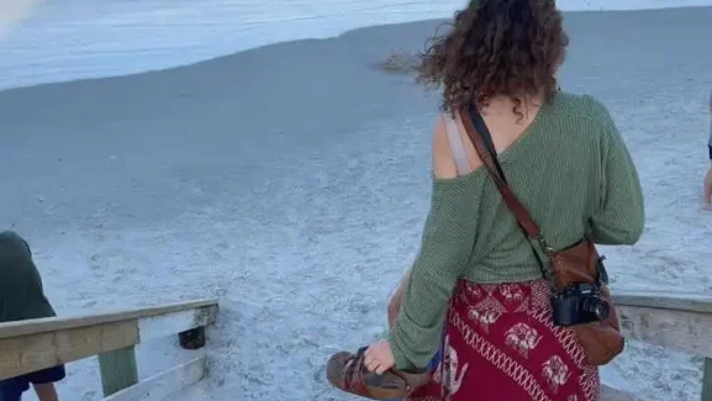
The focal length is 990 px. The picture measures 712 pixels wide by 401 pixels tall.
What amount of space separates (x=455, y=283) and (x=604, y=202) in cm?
39

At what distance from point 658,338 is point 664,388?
8.74ft

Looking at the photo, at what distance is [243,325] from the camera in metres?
6.44

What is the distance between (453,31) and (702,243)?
5462mm

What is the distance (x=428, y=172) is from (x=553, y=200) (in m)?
6.46

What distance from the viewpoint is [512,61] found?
2.16 metres

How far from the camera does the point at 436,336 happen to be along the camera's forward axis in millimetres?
2321

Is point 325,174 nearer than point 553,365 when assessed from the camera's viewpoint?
No

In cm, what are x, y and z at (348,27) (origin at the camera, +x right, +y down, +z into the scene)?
(-9, -222, 1262)

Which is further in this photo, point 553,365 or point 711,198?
point 711,198

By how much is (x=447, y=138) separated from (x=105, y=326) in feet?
6.47

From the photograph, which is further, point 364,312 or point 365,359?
point 364,312

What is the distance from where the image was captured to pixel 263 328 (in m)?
6.37

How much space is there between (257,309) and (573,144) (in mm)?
4665

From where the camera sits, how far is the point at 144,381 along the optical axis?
4439mm

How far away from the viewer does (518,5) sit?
87.4 inches

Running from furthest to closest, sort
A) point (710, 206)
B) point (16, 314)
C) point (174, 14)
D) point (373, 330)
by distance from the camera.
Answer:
1. point (174, 14)
2. point (710, 206)
3. point (373, 330)
4. point (16, 314)

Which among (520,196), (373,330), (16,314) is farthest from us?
(373,330)

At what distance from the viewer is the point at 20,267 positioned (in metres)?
4.96

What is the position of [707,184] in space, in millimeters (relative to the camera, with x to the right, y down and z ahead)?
(2760, -126, 7684)

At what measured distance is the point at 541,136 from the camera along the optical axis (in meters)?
2.19

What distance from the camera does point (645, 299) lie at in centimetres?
291

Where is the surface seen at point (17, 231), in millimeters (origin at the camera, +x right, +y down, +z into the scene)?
(-2700, 244, 7967)
